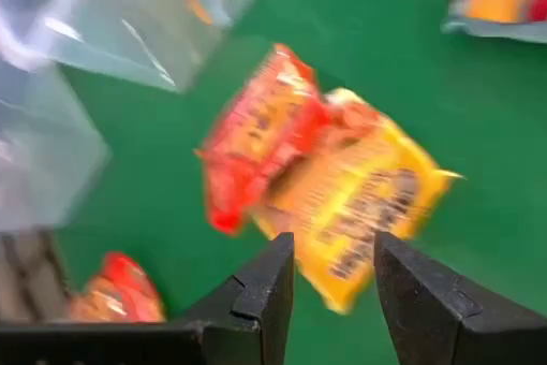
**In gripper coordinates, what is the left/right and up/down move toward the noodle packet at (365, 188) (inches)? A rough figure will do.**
It's 1 inch right and 1 inch down in the gripper's frame.

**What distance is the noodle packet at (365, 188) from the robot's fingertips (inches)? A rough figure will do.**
The noodle packet at (365, 188) is 5 inches away.

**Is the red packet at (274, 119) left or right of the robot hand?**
Looks like left.

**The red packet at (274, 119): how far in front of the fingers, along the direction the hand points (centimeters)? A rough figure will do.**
17 centimeters along the approach axis.

